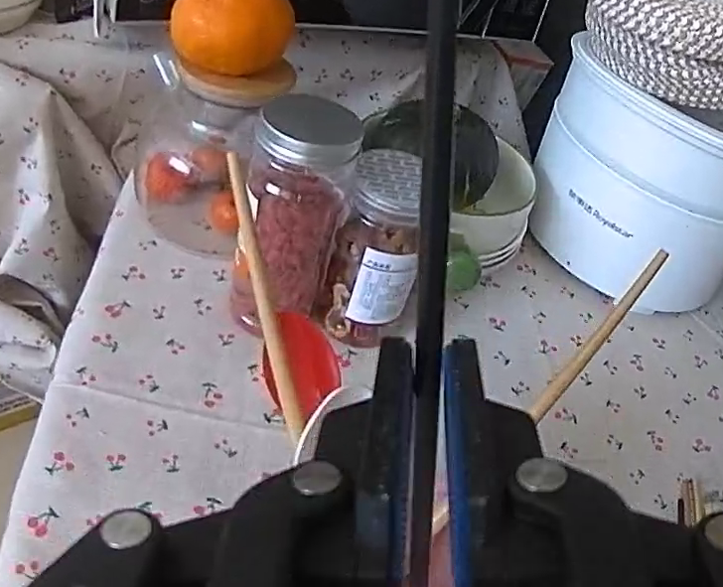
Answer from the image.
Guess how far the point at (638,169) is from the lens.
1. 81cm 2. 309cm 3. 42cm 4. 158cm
3.

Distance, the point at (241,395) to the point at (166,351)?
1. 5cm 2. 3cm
1.

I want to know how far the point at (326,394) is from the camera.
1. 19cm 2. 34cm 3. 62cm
1.

